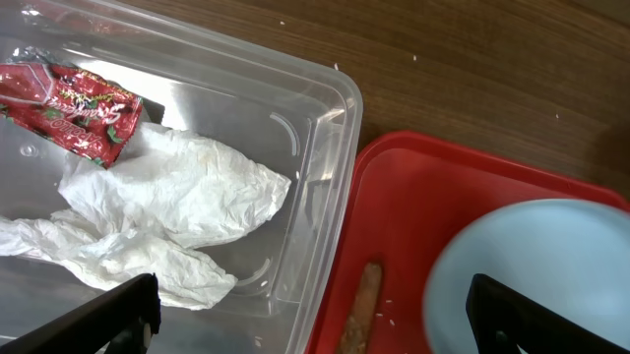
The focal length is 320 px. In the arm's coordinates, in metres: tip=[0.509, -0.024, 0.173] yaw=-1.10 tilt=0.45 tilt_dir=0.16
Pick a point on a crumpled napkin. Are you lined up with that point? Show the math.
Crumpled napkin: pixel (168, 197)
Going straight down, the gripper lands at: (283, 211)
Gap right in the image ≈ -0.084 m
Gap up in the image ≈ 0.014 m
Image right, in the arm's axes = (cos(yaw), sin(yaw)) = (cos(-1.10), sin(-1.10)) = (0.454, -0.891)
Image up, in the arm's axes = (-sin(yaw), cos(yaw)) = (0.891, 0.454)
Move = gap right × image right + gap up × image up = -0.084 × (0.454, -0.891) + 0.014 × (0.891, 0.454) = (-0.026, 0.081) m
New position = tip + move = (0.509, -0.024) + (-0.026, 0.081) = (0.483, 0.057) m
Distance to move = √((-0.026)² + 0.081²) = 0.085 m
Lined up (within 0.02 m)? 0.085 ≥ 0.02, so no
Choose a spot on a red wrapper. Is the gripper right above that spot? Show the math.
Red wrapper: pixel (73, 112)
Going straight down, the gripper lands at: (283, 211)
Gap right in the image ≈ -0.153 m
Gap up in the image ≈ 0.074 m
Image right, in the arm's axes = (cos(yaw), sin(yaw)) = (cos(-1.10), sin(-1.10)) = (0.454, -0.891)
Image up, in the arm's axes = (-sin(yaw), cos(yaw)) = (0.891, 0.454)
Move = gap right × image right + gap up × image up = -0.153 × (0.454, -0.891) + 0.074 × (0.891, 0.454) = (-0.004, 0.170) m
New position = tip + move = (0.509, -0.024) + (-0.004, 0.170) = (0.505, 0.146) m
Distance to move = √((-0.004)² + 0.170²) = 0.170 m
Lined up (within 0.02 m)? 0.170 ≥ 0.02, so no
